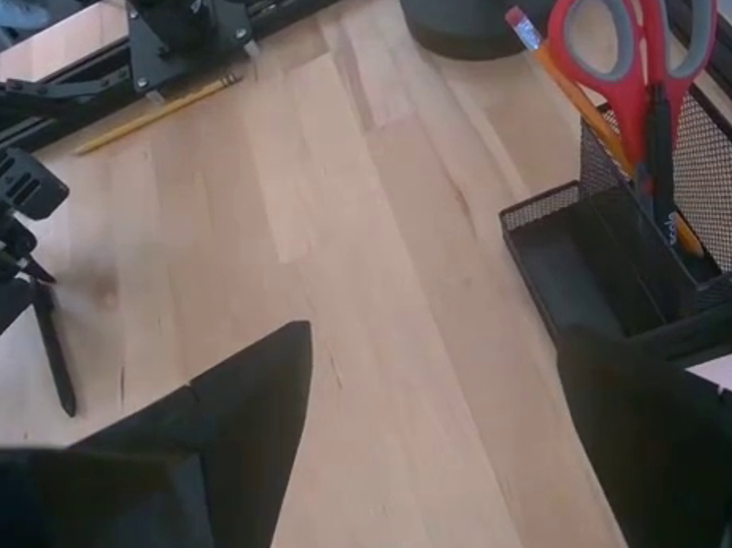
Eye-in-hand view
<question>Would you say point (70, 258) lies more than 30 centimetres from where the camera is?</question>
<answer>yes</answer>
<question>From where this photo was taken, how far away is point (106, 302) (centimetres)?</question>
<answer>Roughly 43.2 centimetres.</answer>
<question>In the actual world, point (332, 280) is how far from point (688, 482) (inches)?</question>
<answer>Estimated: 12.3 inches.</answer>
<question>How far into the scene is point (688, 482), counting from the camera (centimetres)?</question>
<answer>About 6.5 centimetres from the camera.</answer>
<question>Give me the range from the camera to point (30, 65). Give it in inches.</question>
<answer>24.0 inches.</answer>
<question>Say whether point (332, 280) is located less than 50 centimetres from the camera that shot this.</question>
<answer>yes</answer>
